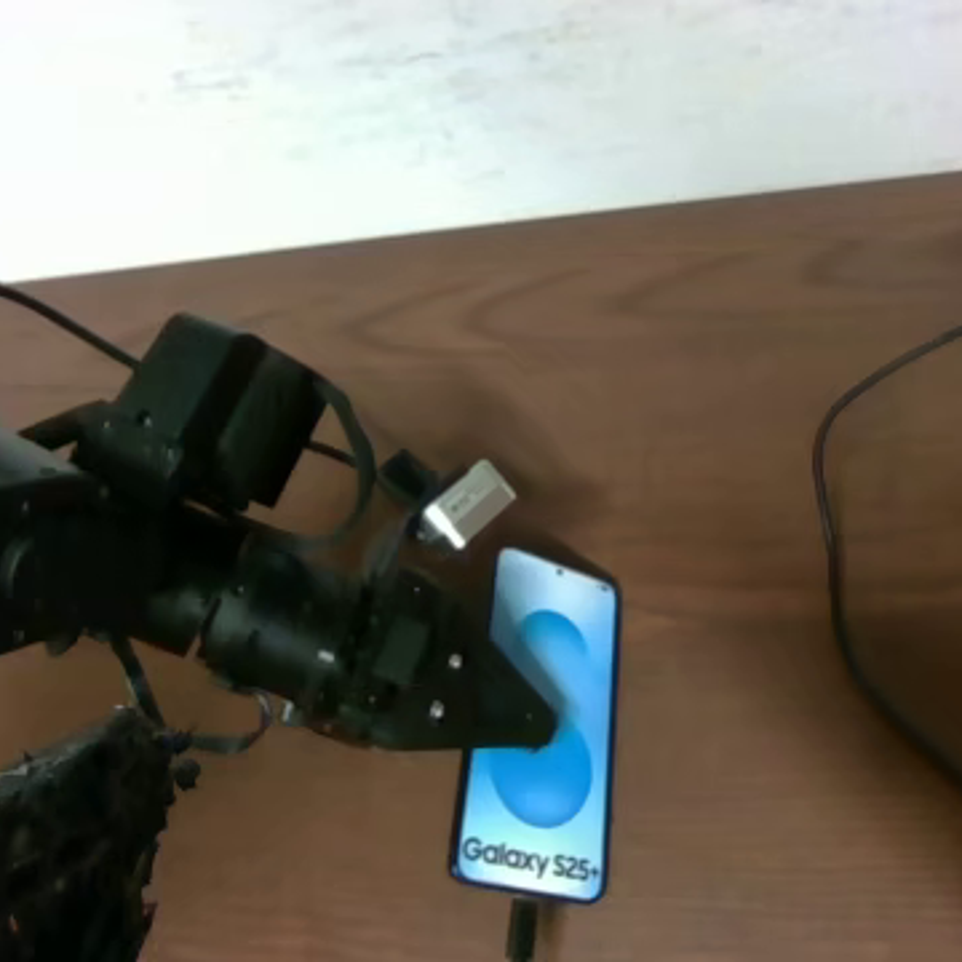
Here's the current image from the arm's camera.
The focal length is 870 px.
Straight-line range from the fingertips to the phone @ column 533, row 789: 30.3 centimetres.
